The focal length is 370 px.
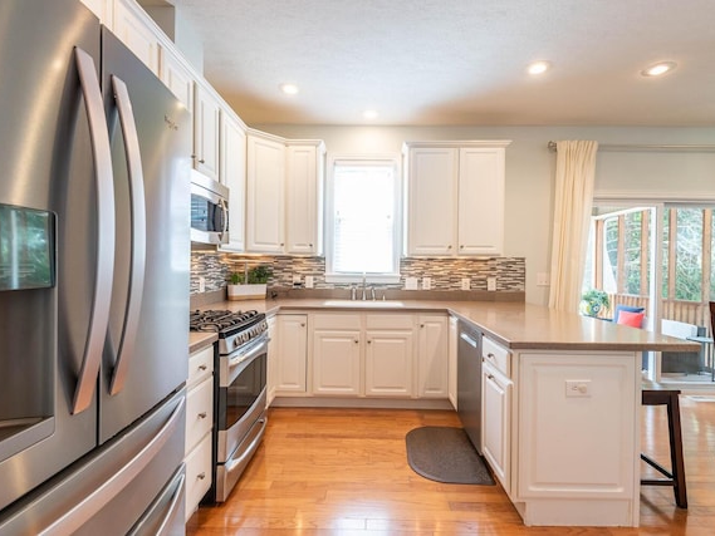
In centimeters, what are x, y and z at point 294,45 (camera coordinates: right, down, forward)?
(-40, -144, 243)

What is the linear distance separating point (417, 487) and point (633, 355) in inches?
50.6

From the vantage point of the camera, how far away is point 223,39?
2383 mm

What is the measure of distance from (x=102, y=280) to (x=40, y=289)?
9cm

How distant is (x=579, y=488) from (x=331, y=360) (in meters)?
1.91

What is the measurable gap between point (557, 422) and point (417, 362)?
4.79 ft

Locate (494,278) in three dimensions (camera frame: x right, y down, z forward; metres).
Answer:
(1.35, 0.10, 3.66)

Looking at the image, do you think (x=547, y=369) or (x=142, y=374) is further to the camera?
(x=547, y=369)

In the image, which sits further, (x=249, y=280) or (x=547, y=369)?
(x=249, y=280)

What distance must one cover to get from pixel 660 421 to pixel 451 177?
2.58 m

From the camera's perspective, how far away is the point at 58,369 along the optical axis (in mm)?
695

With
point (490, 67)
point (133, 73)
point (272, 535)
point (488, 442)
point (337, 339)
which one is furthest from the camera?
point (337, 339)

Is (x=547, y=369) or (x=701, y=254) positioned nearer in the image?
(x=547, y=369)

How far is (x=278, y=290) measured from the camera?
12.1 ft

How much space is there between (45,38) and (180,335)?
85 centimetres

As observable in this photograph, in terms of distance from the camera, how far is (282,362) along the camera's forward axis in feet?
10.3

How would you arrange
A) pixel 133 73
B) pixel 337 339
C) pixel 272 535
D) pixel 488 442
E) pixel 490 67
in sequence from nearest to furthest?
pixel 133 73, pixel 272 535, pixel 488 442, pixel 490 67, pixel 337 339

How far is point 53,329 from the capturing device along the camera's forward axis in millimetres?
676

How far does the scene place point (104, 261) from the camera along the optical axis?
0.74 metres

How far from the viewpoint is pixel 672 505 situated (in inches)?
74.3

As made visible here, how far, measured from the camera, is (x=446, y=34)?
2266 millimetres

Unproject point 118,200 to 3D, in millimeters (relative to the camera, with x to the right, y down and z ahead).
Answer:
(-536, -153, 854)

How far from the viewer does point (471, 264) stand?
3.65m
